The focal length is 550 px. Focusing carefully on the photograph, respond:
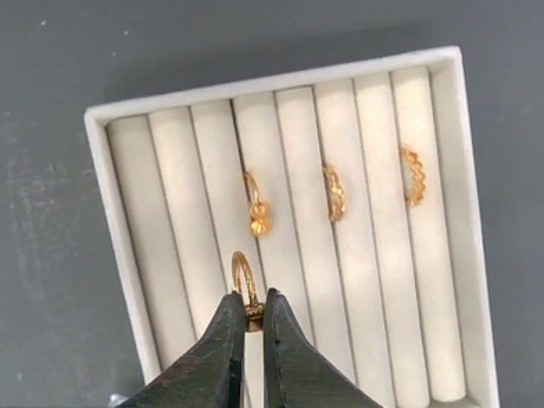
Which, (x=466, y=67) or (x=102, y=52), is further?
(x=466, y=67)

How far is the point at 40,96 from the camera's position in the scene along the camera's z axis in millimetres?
198

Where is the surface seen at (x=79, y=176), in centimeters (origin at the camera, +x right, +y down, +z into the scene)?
(-7.2, -1.0, 20.3)

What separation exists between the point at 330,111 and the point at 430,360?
0.366 ft

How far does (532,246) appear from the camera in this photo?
0.799 feet

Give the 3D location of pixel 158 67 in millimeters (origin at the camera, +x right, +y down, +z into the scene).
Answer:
(-42, -51, 204)

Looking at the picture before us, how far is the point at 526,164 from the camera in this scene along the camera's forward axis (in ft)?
0.782

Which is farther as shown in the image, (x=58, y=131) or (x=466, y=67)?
(x=466, y=67)

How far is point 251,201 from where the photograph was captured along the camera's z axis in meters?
0.203

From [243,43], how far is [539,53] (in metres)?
0.127

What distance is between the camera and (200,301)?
203 millimetres

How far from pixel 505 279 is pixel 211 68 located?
0.518 ft

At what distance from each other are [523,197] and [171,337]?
6.41 inches

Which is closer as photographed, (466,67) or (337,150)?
(337,150)

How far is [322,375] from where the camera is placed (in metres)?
0.090

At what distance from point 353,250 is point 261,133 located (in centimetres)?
5.8

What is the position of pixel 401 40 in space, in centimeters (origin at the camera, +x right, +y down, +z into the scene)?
(5.2, -6.5, 22.1)

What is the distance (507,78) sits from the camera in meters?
0.232

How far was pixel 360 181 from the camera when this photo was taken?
8.24 inches

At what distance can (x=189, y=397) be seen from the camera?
0.079 meters

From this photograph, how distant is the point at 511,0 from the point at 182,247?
169 mm
